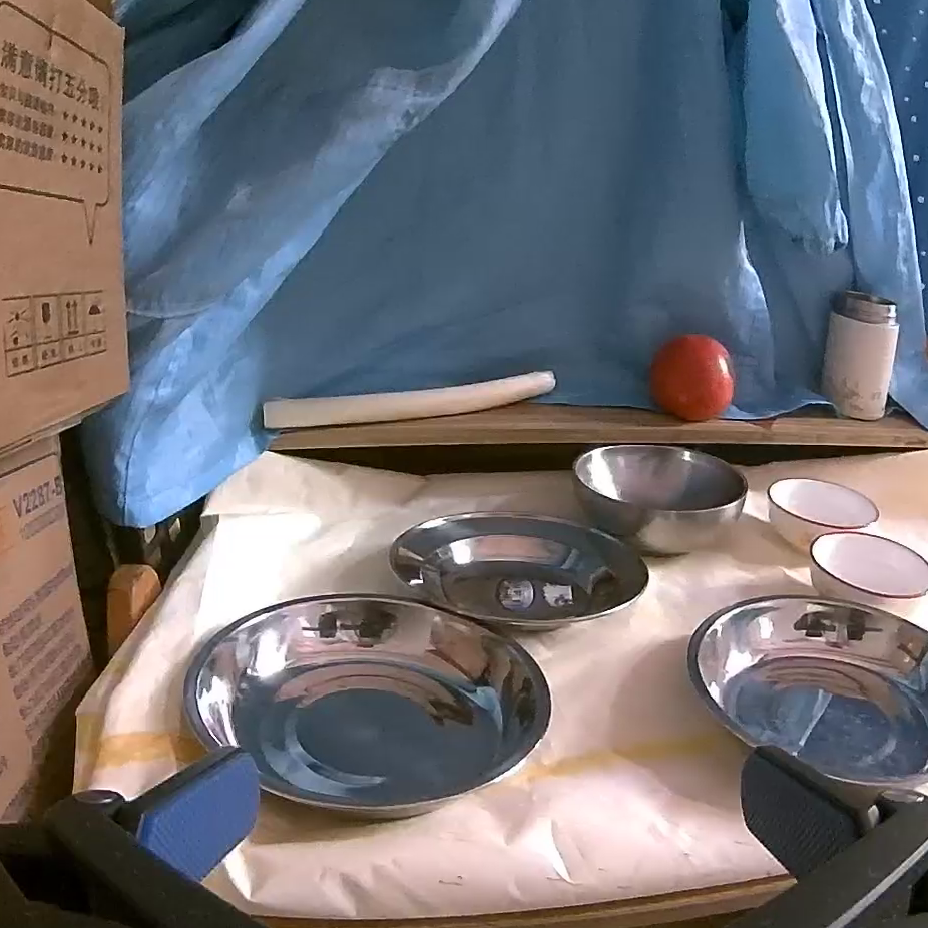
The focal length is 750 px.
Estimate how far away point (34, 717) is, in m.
0.302
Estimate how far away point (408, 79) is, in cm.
33.2
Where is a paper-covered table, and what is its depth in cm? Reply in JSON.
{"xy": [592, 835], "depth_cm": 29.4}
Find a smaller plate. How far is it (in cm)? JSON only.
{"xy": [517, 569], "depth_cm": 52.0}
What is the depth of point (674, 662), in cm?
43.2
